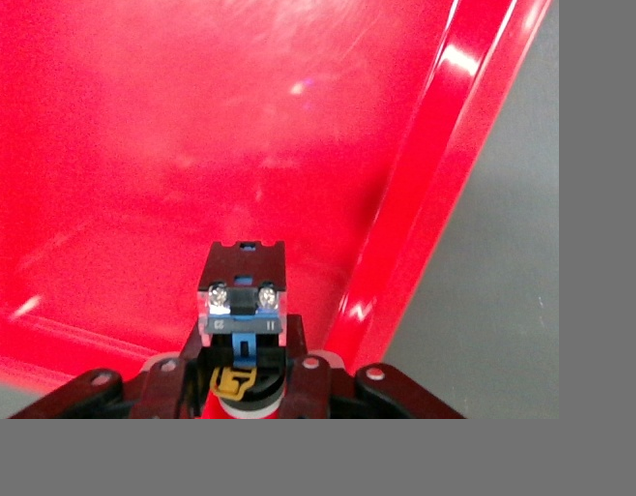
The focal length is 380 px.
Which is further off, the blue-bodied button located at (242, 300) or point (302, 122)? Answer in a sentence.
In terms of distance to the camera, between the blue-bodied button located at (242, 300) and point (302, 122) the larger belongs to point (302, 122).
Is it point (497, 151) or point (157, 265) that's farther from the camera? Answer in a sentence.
Of point (497, 151) and point (157, 265), the one farther from the camera is point (157, 265).
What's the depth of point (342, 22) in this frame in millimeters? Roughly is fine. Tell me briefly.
The distance between the lens and point (342, 22) is 173 millimeters.
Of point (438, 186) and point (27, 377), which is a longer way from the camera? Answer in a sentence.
Measured from the camera, the farther of point (438, 186) and point (27, 377) is point (27, 377).
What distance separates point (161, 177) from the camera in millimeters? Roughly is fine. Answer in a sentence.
The distance from the camera to point (161, 177) comes out to 207 millimeters.
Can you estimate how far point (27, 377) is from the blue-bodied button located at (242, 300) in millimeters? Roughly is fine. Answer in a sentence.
Point (27, 377) lies at a distance from the blue-bodied button located at (242, 300) of about 206 millimeters.
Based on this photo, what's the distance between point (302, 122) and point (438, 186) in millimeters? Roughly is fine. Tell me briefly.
distance from point (302, 122) to point (438, 186) is roughly 72 millimeters
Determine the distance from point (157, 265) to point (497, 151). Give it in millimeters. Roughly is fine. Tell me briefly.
Point (157, 265) and point (497, 151) are 199 millimeters apart.
